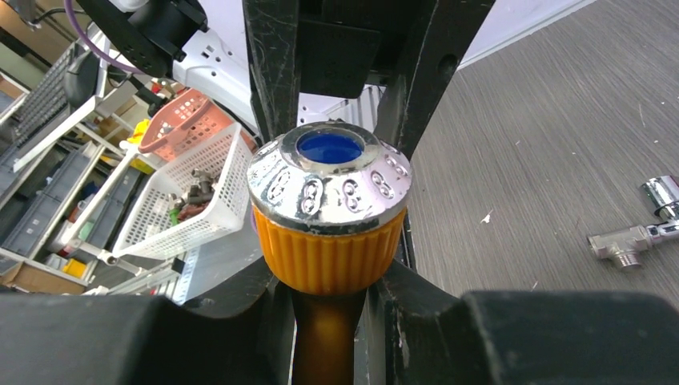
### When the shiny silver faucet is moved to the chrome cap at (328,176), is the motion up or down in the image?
Up.

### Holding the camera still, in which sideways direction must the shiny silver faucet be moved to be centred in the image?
Left.

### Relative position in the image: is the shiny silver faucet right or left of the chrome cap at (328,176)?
Right.

